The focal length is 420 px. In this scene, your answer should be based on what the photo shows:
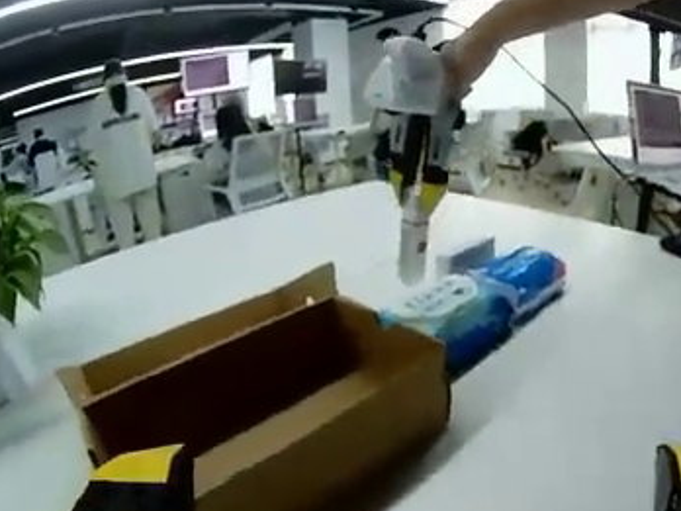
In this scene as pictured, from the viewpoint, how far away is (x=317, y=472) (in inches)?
10.29

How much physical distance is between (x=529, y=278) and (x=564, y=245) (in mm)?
292

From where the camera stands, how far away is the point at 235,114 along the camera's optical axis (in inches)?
111.15

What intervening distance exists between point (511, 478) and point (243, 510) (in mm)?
210

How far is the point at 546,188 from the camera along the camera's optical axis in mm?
4092

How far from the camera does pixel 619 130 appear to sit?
3.895 metres

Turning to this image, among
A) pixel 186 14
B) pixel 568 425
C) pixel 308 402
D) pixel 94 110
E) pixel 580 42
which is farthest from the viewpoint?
pixel 186 14

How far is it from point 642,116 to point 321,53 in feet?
21.953

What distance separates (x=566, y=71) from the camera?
14.298ft

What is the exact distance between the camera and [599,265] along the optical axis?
24.53 inches

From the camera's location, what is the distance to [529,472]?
0.923 ft

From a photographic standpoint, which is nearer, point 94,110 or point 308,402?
point 308,402

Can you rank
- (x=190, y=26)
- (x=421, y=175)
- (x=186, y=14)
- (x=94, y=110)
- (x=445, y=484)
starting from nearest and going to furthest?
1. (x=445, y=484)
2. (x=421, y=175)
3. (x=94, y=110)
4. (x=186, y=14)
5. (x=190, y=26)

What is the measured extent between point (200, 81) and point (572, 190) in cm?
386.4

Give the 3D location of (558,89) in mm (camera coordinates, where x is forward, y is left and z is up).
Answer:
(4500, -2714, 2209)

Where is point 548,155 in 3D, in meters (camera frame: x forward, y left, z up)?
(4.301, -2.388, 1.204)

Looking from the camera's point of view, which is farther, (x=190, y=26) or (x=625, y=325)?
(x=190, y=26)

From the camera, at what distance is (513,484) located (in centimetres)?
27.4

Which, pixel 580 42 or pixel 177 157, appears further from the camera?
pixel 580 42

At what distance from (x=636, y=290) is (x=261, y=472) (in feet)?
1.942

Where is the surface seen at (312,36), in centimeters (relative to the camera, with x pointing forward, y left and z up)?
(641.3, 62.5, 373.5)

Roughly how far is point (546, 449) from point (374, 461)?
0.501 ft

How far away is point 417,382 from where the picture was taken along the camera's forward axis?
0.307 m
